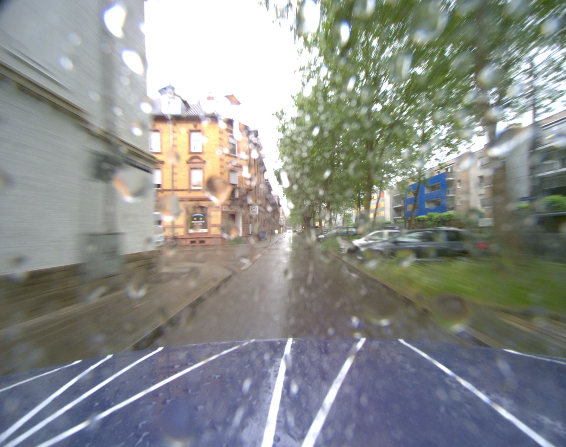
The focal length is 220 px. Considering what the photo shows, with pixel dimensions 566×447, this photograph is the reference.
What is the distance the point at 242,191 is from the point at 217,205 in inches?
106

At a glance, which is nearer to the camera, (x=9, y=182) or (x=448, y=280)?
(x=9, y=182)

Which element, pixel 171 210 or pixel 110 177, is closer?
pixel 110 177

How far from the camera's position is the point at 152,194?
729cm

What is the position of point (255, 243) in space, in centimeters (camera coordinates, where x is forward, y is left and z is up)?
(2315, 290, -217)

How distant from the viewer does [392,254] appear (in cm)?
764

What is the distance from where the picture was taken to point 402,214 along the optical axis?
52.5 m

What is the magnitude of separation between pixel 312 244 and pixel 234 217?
10.4 meters

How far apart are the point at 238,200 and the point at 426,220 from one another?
3329 centimetres

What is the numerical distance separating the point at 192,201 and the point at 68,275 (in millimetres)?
15944

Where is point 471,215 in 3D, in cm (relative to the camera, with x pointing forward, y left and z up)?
(3240, -2907, 125)

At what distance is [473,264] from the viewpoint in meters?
6.50

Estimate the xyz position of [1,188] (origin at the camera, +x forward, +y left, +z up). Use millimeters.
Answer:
(3331, 4115, 507)

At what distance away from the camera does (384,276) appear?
6.46 metres

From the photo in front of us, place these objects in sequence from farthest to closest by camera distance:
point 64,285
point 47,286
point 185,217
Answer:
point 185,217
point 64,285
point 47,286

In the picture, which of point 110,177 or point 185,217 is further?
point 185,217

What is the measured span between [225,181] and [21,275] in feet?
56.0

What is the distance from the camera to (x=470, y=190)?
32.6m

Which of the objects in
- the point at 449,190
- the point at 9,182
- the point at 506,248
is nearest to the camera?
the point at 9,182

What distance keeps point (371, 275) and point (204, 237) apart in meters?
15.6

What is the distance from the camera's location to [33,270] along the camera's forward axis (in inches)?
144

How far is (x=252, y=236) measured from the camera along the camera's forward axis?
76.8 ft

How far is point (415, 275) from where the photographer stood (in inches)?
233
